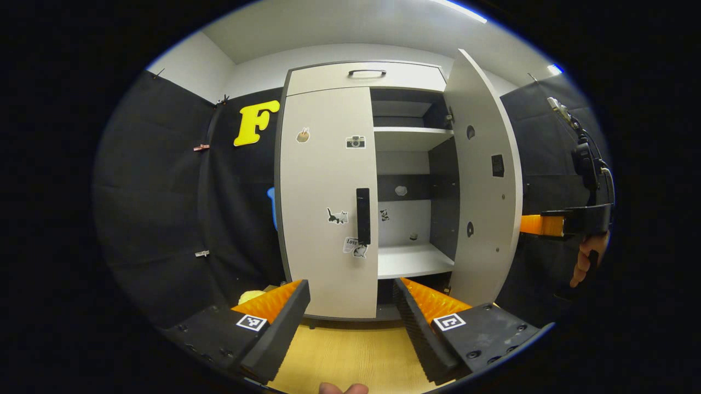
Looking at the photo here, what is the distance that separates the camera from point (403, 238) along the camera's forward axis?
73.8cm

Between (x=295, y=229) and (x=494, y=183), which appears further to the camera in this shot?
(x=295, y=229)

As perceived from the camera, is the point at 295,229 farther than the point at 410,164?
No

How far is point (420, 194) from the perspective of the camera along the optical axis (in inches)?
28.19

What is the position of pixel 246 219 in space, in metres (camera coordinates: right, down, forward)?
(-0.578, 0.119, 0.856)

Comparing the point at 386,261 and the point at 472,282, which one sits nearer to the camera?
the point at 472,282

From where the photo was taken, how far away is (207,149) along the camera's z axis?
2.620 ft

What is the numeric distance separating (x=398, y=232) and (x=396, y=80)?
0.671 metres

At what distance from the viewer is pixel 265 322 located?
0.214 feet

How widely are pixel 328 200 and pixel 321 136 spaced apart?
192 millimetres

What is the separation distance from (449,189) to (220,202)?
1.143 m

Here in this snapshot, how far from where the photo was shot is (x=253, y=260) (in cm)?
87.6

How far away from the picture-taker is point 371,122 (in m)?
0.418

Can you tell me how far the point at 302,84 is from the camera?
0.430 m

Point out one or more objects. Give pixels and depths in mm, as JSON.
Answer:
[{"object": "shoe cabinet", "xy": [328, 296], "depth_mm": 467}]

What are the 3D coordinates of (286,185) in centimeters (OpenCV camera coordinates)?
(-16.8, -4.5, 44.5)

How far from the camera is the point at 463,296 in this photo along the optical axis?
13.08 inches
